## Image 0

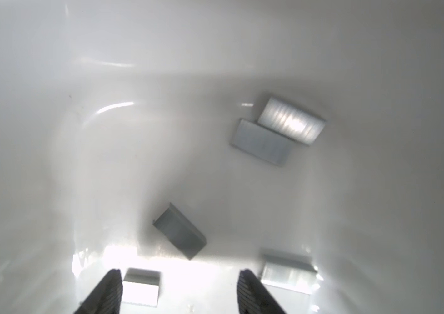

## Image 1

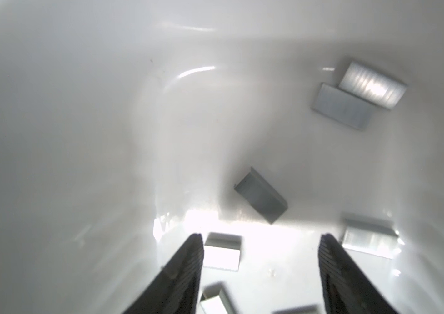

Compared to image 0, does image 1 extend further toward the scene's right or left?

left

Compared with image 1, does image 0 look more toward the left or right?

right

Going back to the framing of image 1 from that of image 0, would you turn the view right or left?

left

